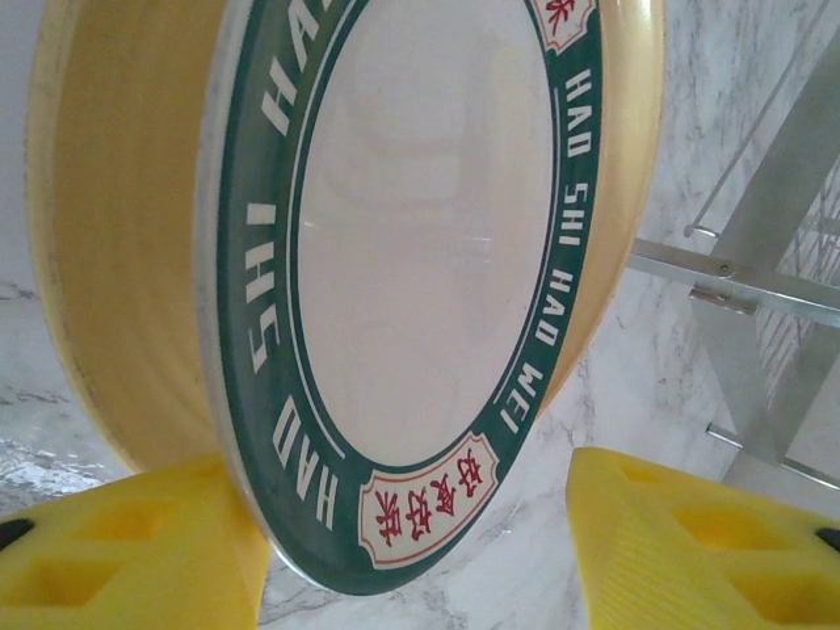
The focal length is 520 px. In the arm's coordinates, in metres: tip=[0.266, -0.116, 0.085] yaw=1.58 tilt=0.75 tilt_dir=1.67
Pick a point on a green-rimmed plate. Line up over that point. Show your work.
Green-rimmed plate: pixel (420, 261)
Where the gripper would land: (243, 330)
Offset right in the picture ~ 0.047 m
Offset up in the picture ~ 0.016 m
Picture right, in the arm's axes = (cos(yaw), sin(yaw)) = (cos(1.58), sin(1.58)) = (-0.009, 1.000)
Picture up, in the arm's axes = (-sin(yaw), cos(yaw)) = (-1.000, -0.009)
Move = offset right * picture right + offset up * picture up = 0.047 * (-0.009, 1.000) + 0.016 * (-1.000, -0.009) = (-0.016, 0.047) m
Target = tip + move = (0.266, -0.116) + (-0.016, 0.047) = (0.250, -0.069) m
Distance to move = sqrt((-0.016)**2 + 0.047**2) = 0.050 m
Lined up to begin with (within 0.02 m)? 0.050 >= 0.02, so no
